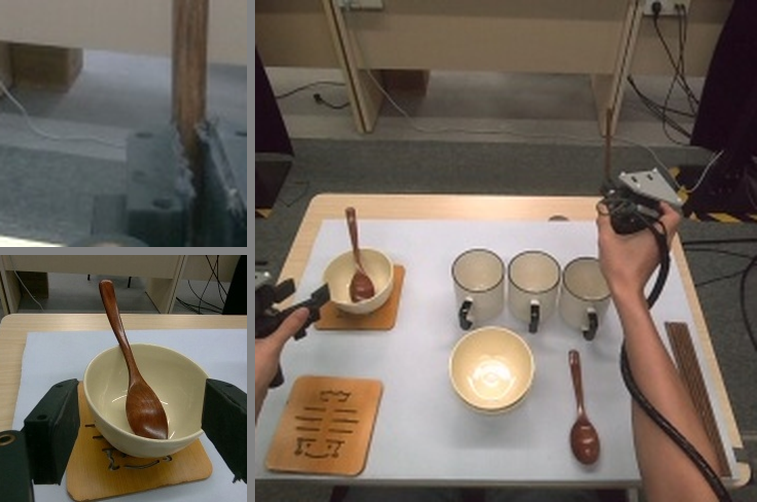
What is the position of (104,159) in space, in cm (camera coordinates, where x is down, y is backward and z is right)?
(11.4, -170.4, -5.7)

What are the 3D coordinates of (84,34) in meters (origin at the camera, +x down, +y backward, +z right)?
(-0.259, -1.593, -0.112)

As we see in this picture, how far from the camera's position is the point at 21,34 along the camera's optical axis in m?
1.642

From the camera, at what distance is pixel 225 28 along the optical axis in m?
1.493

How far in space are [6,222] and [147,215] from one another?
1.412m

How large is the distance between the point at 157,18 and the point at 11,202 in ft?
2.117

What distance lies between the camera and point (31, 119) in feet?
6.304

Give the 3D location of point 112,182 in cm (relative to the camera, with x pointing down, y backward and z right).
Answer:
(17.3, -159.8, -3.2)

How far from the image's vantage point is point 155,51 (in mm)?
1574

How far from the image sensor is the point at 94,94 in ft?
6.888

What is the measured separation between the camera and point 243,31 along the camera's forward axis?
148.6 centimetres

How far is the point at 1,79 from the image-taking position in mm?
2012

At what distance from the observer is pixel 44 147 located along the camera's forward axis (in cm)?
175.6

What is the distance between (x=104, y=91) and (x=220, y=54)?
2.219 feet

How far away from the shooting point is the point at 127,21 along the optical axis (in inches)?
60.63
